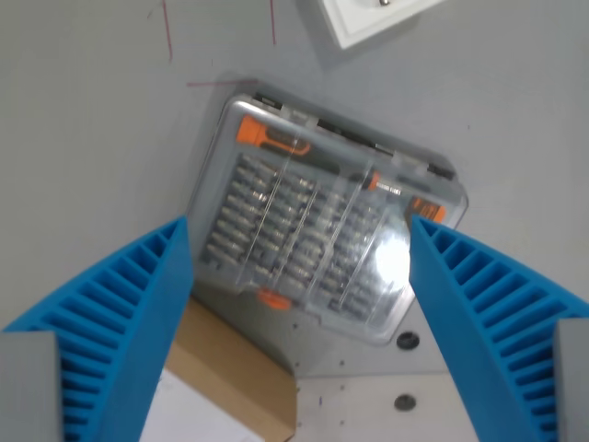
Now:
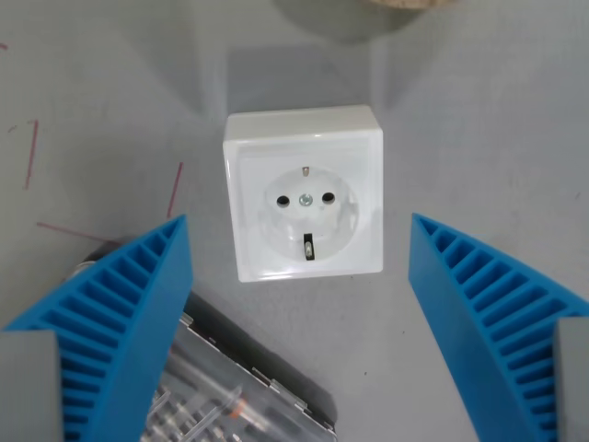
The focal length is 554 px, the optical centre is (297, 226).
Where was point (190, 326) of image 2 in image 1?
[318, 124]
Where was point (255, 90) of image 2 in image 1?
out of view
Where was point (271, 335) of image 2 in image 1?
[381, 120]
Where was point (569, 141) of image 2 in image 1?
out of view
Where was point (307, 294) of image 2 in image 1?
[399, 73]
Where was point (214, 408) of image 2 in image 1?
[356, 186]
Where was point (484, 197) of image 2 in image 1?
out of view
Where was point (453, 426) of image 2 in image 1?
[560, 153]
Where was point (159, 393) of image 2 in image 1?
[312, 186]
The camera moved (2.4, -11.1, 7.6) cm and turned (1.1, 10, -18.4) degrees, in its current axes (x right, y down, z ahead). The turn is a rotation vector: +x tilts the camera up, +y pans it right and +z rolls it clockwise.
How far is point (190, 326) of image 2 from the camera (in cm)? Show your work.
Match in image 1: (318, 124)
Lens distortion: small
With the camera's turn undone = (318, 124) rotated by (-1.1, -10, 18.4) degrees = (252, 131)
Shift in y = 131 - 326 = -195 px
Pixels from centre = 131 - 226 = -95 px
Depth = (focal length * move down - pixels from centre * move ahead) / shift = (554 * (-11.1) - (-95) * 7.6) / (-195) = (-6149.4 - (-722)) / (-195) = -5427.4 / (-195) = 27.8 cm
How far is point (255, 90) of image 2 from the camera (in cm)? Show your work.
Match in image 1: out of view, so can't triangulate
Estimated depth ~ 24.8 cm
